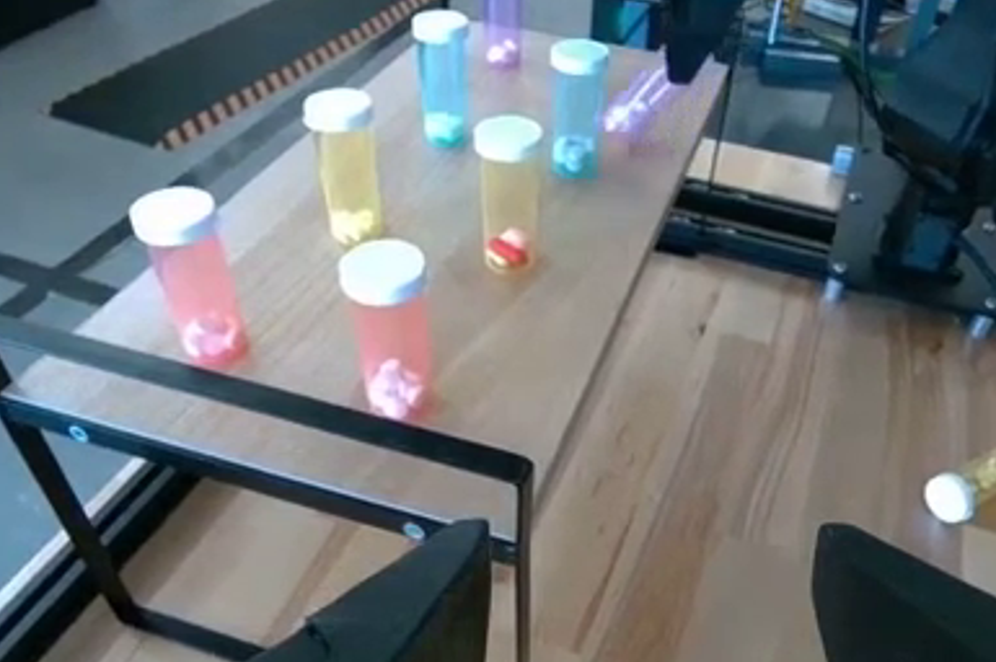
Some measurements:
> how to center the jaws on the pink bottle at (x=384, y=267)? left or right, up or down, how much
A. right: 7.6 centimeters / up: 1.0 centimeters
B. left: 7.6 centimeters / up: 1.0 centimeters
B
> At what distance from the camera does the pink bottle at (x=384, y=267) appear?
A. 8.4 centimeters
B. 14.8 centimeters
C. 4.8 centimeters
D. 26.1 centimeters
D
